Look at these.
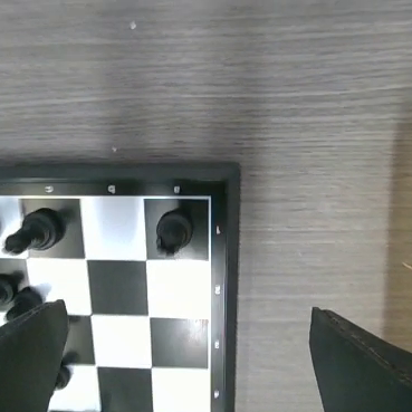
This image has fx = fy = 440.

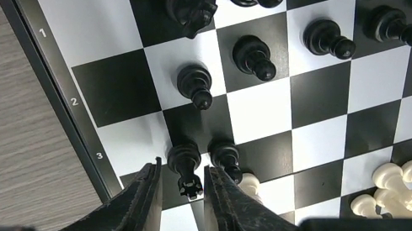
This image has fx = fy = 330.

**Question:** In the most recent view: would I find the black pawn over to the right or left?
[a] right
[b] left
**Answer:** a

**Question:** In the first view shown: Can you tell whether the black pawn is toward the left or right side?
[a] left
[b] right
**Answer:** a

